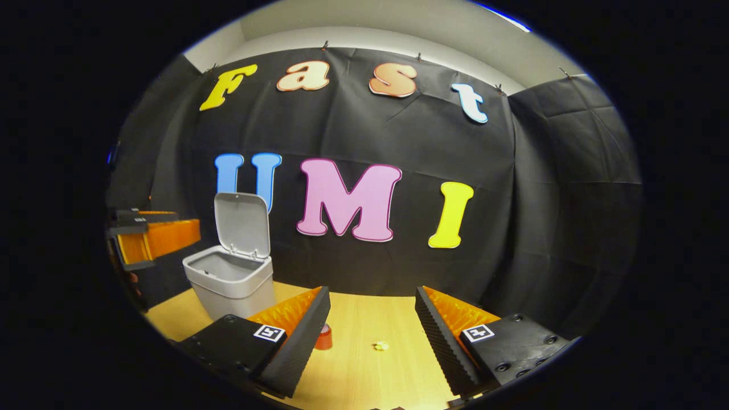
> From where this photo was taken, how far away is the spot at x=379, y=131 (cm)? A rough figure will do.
Roughly 59 centimeters from the viewpoint.
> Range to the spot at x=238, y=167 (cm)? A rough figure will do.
It's roughly 56 centimeters from the lens.
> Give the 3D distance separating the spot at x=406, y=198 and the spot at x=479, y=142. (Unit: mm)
Somewhere around 450 millimeters.
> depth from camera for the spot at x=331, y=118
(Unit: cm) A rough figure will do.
Roughly 57 centimeters.
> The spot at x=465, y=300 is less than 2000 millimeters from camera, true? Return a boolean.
true
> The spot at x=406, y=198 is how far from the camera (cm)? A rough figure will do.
It's 63 centimeters away.
